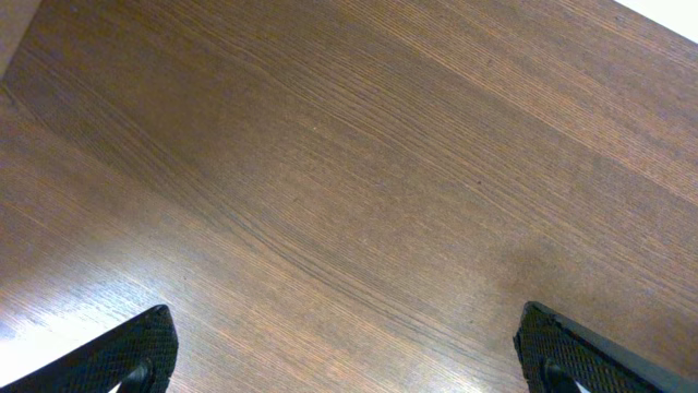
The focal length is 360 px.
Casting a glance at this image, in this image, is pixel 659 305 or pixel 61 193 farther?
pixel 61 193

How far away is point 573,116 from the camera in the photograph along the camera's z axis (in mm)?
379

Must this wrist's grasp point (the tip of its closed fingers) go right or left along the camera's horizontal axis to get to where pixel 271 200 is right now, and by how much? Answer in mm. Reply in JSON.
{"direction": "left", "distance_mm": 86}

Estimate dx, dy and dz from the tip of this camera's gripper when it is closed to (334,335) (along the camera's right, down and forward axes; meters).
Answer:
(-0.017, 0.117, 0.290)

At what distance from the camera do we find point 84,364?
0.211 ft

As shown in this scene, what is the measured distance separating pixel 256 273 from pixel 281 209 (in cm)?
7.6

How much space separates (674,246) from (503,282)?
0.609ft

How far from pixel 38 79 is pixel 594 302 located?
2.187 feet

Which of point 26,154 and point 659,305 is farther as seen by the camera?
point 26,154

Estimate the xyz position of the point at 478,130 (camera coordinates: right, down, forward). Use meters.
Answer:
(0.138, -0.072, 0.382)

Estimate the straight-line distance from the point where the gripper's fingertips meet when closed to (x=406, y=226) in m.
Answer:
0.29

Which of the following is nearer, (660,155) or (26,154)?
(660,155)

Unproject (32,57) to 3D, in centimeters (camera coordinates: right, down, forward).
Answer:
(-36.4, -16.0, 40.1)

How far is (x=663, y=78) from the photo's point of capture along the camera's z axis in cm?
37.5

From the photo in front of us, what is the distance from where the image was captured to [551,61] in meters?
0.38

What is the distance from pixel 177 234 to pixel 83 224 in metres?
0.11

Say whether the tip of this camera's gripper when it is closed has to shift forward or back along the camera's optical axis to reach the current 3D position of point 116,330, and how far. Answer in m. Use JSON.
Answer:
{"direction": "back", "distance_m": 0.018}

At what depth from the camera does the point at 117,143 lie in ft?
1.30

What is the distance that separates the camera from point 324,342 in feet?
1.27

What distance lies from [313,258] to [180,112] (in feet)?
0.72

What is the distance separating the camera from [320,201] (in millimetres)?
387

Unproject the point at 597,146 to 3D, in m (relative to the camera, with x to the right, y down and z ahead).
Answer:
(0.265, -0.054, 0.378)

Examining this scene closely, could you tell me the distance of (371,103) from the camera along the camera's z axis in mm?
387

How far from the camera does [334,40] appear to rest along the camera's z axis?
15.31 inches

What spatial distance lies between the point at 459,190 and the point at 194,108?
306 mm
